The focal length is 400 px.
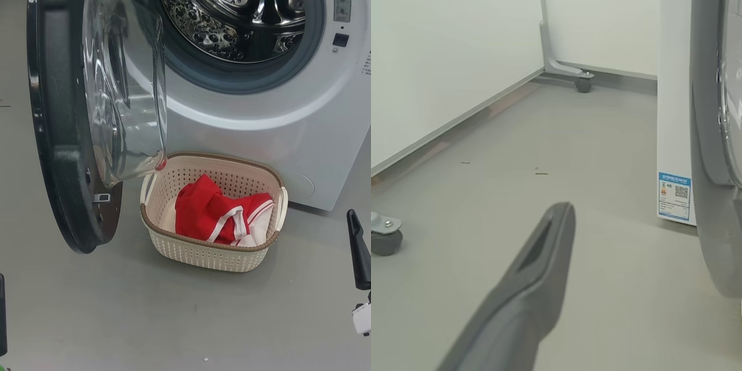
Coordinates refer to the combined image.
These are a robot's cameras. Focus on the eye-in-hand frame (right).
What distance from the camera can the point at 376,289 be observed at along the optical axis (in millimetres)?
685

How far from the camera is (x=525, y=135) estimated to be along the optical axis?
3.497 feet

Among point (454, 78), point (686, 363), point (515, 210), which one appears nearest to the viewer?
point (686, 363)

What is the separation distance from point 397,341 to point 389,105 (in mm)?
578

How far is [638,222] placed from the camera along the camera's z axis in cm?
79.1

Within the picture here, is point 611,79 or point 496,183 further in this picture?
point 611,79

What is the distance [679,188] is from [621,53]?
0.66 m

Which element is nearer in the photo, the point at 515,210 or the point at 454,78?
the point at 515,210

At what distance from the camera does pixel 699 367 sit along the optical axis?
1.821 feet

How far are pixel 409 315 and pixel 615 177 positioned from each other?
0.48m

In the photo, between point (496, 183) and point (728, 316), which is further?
point (496, 183)

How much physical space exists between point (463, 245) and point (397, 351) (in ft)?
0.66

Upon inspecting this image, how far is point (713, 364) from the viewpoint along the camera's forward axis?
0.56 meters

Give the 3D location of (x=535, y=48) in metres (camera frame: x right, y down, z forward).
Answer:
(-0.065, -0.447, 1.348)

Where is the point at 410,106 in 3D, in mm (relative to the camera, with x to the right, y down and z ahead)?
(-341, -189, 1049)

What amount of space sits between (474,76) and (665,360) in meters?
0.91

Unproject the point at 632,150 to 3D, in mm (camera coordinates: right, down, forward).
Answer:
(193, -87, 1000)

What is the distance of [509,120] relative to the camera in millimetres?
1152

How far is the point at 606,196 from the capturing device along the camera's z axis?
0.86 metres

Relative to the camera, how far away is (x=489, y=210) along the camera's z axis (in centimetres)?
83.5

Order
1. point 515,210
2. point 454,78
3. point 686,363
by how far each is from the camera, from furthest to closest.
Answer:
1. point 454,78
2. point 515,210
3. point 686,363

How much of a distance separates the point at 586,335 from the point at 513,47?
36.91 inches

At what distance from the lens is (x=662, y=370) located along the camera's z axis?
0.56 m
